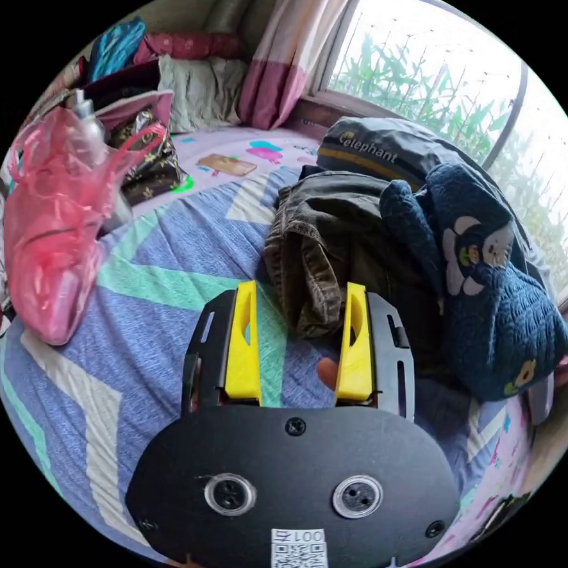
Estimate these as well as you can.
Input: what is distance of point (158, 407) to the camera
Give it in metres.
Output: 0.120 metres
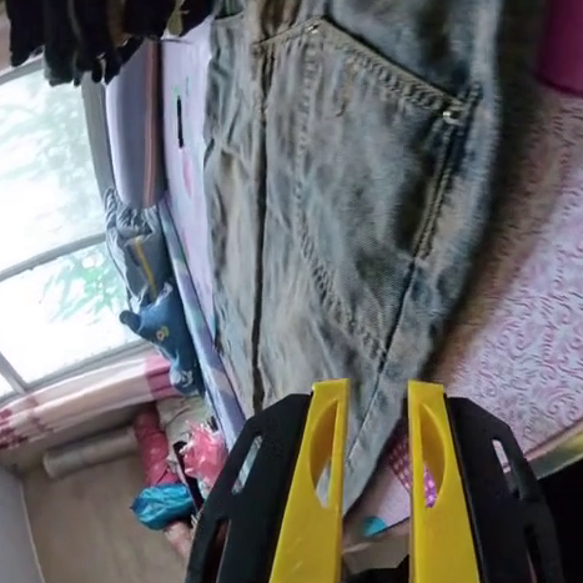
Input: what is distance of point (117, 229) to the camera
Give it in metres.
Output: 1.526 metres
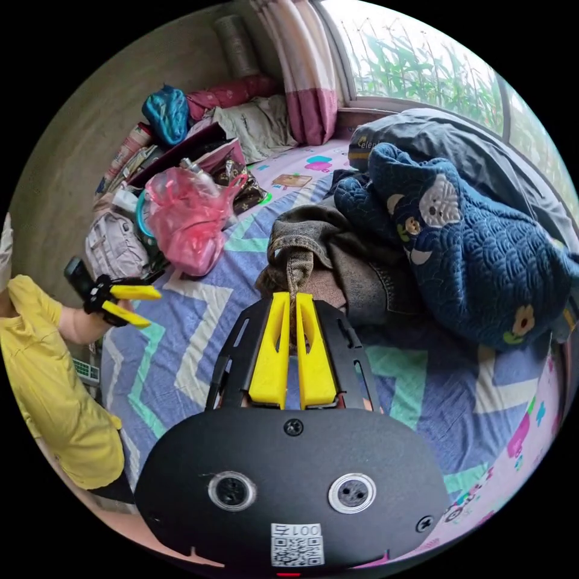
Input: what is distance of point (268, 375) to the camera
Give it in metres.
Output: 0.067 metres
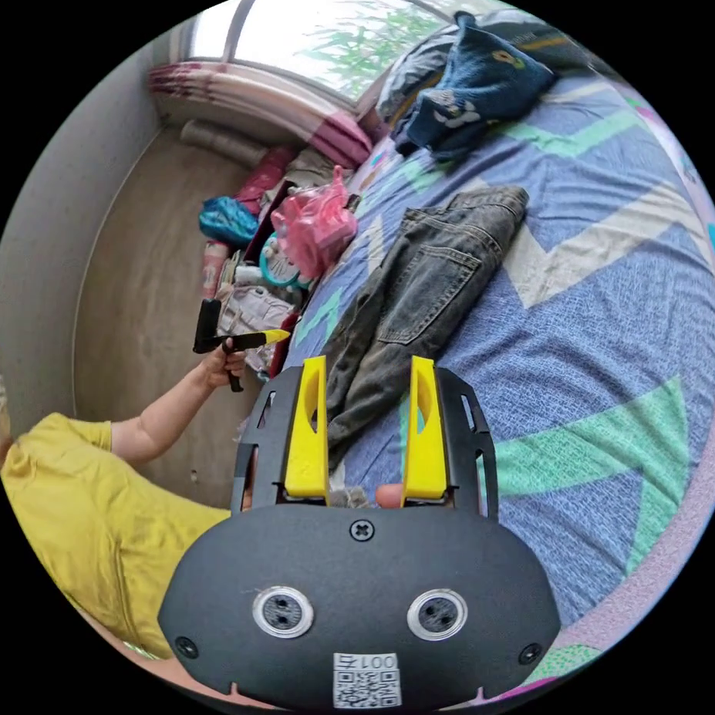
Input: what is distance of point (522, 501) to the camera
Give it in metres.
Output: 0.116 metres
